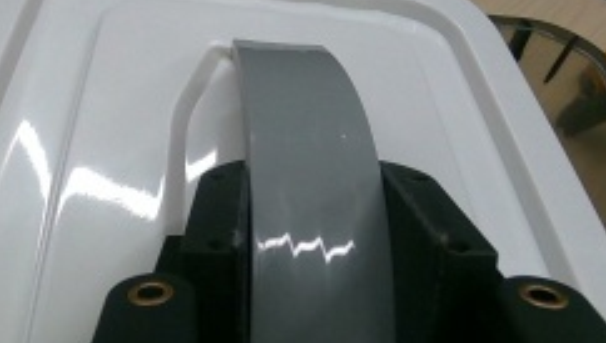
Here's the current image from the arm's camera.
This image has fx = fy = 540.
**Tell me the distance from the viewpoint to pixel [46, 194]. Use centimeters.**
About 12.1cm.

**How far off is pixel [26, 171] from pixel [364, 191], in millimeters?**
It's about 81mm.

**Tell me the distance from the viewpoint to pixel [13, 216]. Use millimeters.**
Looks like 113mm.

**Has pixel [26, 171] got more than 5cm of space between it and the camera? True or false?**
true

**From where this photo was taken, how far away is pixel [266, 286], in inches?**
Pixel [266, 286] sits about 3.3in away.

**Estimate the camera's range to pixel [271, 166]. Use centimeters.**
The camera is 9.2cm from pixel [271, 166].

